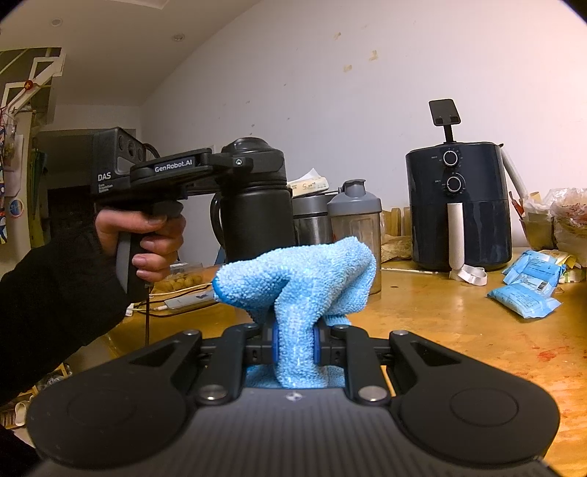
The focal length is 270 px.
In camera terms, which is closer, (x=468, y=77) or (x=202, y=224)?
(x=468, y=77)

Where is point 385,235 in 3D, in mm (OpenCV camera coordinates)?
(324, -42, 909)

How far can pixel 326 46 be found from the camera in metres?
1.069

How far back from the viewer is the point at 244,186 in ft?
0.805

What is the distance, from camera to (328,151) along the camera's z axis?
118.3 centimetres

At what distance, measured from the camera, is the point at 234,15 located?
1.367m

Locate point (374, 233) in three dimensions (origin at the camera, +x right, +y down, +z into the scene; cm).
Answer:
(13.7, -2.3, 44.5)

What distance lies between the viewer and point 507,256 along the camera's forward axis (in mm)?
485

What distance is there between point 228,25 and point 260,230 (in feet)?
6.623

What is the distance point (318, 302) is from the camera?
10.4 centimetres

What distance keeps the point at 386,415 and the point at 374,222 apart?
419 mm

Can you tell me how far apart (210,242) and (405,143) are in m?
1.400

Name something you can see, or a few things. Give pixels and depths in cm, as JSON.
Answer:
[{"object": "dark air fryer", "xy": [459, 206], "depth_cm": 46.6}, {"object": "bunched blue microfibre cloth", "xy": [305, 279], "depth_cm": 10.4}, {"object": "worktop", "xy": [459, 323], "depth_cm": 31.3}, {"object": "black bottle", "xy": [257, 217], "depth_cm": 25.1}, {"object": "grey shaker bottle", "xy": [355, 217], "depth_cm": 43.5}]

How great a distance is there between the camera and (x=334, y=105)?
1120 millimetres

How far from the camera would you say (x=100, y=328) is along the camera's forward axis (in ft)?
0.799

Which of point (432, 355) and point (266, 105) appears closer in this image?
point (432, 355)

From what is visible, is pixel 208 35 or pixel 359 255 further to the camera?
pixel 208 35

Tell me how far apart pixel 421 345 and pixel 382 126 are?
1.115 metres
